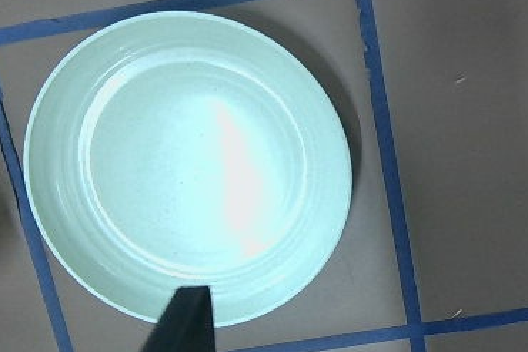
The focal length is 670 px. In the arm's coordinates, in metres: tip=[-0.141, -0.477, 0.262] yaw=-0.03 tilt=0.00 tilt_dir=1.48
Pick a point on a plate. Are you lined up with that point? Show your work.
Plate: pixel (187, 156)
Where the gripper would land: (393, 113)
Error right in the image ≈ -0.129 m
Error up in the image ≈ -0.025 m
Image right, in the arm's axes = (cos(yaw), sin(yaw)) = (cos(-0.03), sin(-0.03)) = (1.000, -0.030)
Image up, in the arm's axes = (-sin(yaw), cos(yaw)) = (0.030, 1.000)
Move = error right × image right + error up × image up = -0.129 × (1.000, -0.030) + (-0.025) × (0.030, 1.000) = (-0.130, -0.021) m
Goal = tip + move = (-0.141, -0.477) + (-0.130, -0.021) = (-0.271, -0.498) m
Length of the move = √((-0.130)² + (-0.021)²) = 0.132 m
Lined up (within 0.02 m)? 0.132 ≥ 0.02, so no
